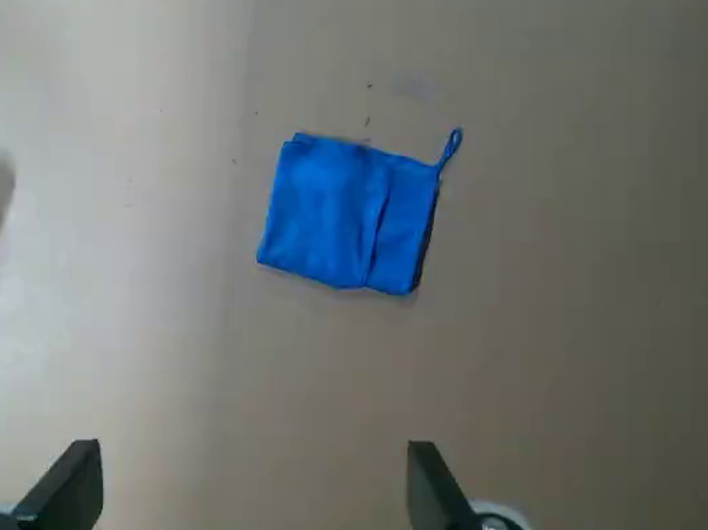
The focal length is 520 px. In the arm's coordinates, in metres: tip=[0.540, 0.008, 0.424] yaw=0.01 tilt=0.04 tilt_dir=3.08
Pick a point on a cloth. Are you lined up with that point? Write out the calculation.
Cloth: pixel (351, 206)
Going straight down, the gripper lands at: (295, 273)
Offset right in the image ≈ 0.061 m
Offset up in the image ≈ 0.071 m
Image right, in the arm's axes = (cos(yaw), sin(yaw)) = (cos(0.01), sin(0.01)) = (1.000, 0.010)
Image up, in the arm's axes = (-sin(yaw), cos(yaw)) = (-0.010, 1.000)
Move = offset right * image right + offset up * image up = 0.061 * (1.000, 0.010) + 0.071 * (-0.010, 1.000) = (0.060, 0.072) m
New position = tip + move = (0.540, 0.008) + (0.060, 0.072) = (0.600, 0.080) m
Length of the move = sqrt(0.060^2 + 0.072^2) = 0.094 m
Lined up (within 0.02 m)? 0.094 >= 0.02, so no
